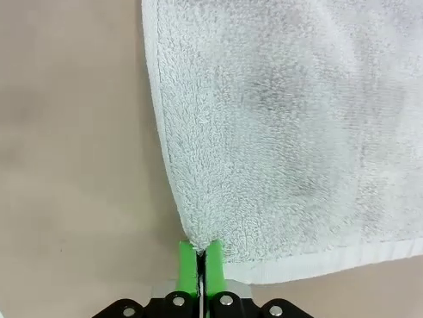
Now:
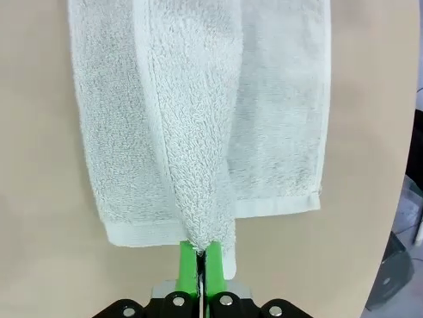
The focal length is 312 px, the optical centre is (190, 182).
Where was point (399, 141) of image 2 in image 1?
out of view
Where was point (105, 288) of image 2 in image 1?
[363, 316]
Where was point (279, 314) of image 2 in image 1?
on the gripper
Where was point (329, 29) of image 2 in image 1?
out of view
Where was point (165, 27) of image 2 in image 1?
moved
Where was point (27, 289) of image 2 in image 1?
out of view
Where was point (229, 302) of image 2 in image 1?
on the gripper
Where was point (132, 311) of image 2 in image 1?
on the gripper
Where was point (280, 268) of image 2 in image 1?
out of view
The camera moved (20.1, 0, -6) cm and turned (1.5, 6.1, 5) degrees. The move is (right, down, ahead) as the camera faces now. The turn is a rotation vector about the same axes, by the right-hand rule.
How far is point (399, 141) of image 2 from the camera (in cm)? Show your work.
Same point in image 1: out of view, so can't triangulate
Depth by eye ≈ 25.0 cm
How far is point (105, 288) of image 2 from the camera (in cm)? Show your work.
Same point in image 1: (363, 316)
Lens distortion: too large to triangulate
Depth by eye ≈ 27.3 cm
